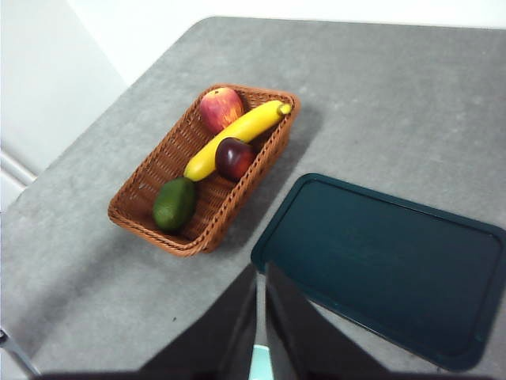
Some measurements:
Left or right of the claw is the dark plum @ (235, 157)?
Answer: left
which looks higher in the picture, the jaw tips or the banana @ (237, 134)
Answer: the banana @ (237, 134)
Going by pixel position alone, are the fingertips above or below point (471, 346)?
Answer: above
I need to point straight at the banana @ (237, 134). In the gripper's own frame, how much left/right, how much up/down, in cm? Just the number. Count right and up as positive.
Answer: [-3.2, -4.4]
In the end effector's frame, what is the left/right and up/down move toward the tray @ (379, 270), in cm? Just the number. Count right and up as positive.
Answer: [13.6, -16.0]
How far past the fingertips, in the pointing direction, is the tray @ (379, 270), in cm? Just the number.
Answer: 24.0
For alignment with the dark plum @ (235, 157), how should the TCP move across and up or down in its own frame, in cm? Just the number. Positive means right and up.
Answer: [-3.3, -6.5]
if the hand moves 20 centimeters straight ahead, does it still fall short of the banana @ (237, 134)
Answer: yes
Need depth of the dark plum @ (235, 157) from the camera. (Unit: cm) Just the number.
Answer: 49.2
